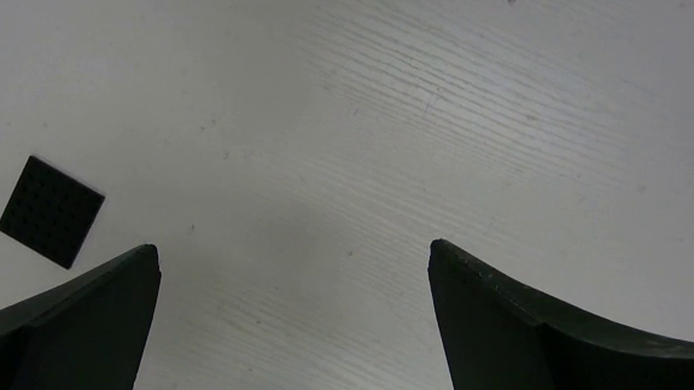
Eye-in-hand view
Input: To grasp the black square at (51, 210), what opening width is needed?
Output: About 4.8cm across.
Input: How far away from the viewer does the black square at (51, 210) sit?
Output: It's about 26.6cm away.
